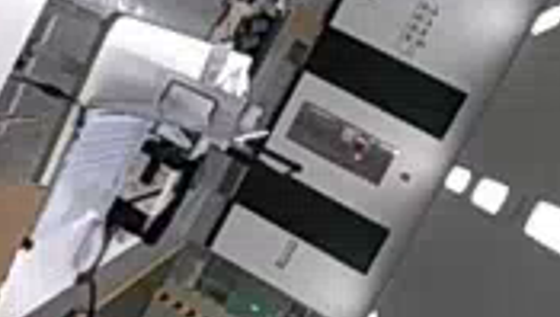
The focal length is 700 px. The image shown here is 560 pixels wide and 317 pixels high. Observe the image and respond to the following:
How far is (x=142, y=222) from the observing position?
1.423 meters

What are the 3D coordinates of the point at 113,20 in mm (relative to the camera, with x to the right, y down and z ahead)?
(-247, -203, 994)

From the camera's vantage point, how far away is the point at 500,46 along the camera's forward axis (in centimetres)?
907.3

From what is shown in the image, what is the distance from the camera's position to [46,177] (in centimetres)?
101.6

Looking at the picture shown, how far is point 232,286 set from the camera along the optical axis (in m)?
9.160

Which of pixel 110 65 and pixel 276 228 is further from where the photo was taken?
pixel 276 228

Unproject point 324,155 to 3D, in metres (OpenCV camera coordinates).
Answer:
(0.540, -0.048, 9.127)

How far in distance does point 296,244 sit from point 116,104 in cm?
814.4

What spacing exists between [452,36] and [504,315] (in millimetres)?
4640

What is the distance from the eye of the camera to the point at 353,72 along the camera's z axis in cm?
910.9

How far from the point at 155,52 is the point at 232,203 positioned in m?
8.000

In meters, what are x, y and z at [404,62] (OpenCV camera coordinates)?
(1.553, -1.238, 9.100)

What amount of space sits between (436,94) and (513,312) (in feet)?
14.266

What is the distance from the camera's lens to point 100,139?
1110 millimetres

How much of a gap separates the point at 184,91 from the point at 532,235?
4.796 meters

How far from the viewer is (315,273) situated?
9.140 m

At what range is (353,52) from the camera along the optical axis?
911.0 centimetres

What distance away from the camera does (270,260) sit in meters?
9.145

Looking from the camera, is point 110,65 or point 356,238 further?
point 356,238

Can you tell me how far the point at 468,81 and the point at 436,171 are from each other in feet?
3.952
